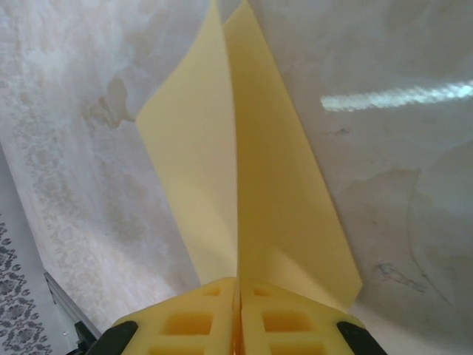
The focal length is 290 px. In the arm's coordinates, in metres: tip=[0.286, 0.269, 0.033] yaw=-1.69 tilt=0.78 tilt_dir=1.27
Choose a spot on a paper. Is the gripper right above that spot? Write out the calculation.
Paper: pixel (293, 247)
Spot straight below the gripper: (278, 262)
Error right in the image ~ 0.006 m
Error up in the image ~ 0.009 m
Image right, in the arm's axes = (cos(yaw), sin(yaw)) = (cos(-1.69), sin(-1.69)) = (-0.119, -0.993)
Image up, in the arm's axes = (-sin(yaw), cos(yaw)) = (0.993, -0.119)
Move = error right * image right + error up * image up = 0.006 * (-0.119, -0.993) + 0.009 * (0.993, -0.119) = (0.008, -0.007) m
Goal = tip + move = (0.286, 0.269) + (0.008, -0.007) = (0.294, 0.262) m
Length of the move = sqrt(0.008**2 + (-0.007)**2) = 0.011 m
Lined up (within 0.02 m)? 0.011 < 0.02, so yes
